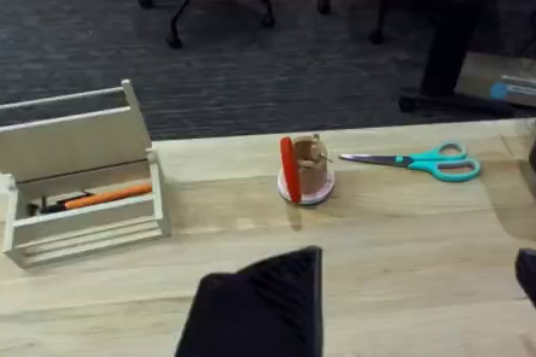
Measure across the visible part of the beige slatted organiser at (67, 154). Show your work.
Physical size ≈ 18.3 cm
Edges: (11, 182), (153, 150)
Size in the image = sqrt((153 - 11)^2 + (182 - 150)^2) = 146 px
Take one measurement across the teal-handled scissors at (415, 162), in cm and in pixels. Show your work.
Physical size ≈ 17.7 cm
Edges: (360, 162), (478, 162)
Size in the image = 478 - 360 = 118 px
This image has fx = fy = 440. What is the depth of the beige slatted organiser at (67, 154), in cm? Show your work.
Depth = focal length * physical size / size in the image = 440 * 18.3 / 146 = 55.2 cm
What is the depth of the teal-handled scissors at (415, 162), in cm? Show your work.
Depth = focal length * physical size / size in the image = 440 * 17.7 / 118 = 66.0 cm
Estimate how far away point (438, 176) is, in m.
0.645
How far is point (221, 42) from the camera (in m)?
2.299
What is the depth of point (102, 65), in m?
2.178
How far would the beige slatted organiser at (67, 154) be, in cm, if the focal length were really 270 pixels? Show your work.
Depth = focal length * physical size / size in the image = 270 * 18.3 / 146 = 33.8 cm
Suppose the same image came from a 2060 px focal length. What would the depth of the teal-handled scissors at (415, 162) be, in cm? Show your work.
Depth = focal length * physical size / size in the image = 2060 * 17.7 / 118 = 309.0 cm
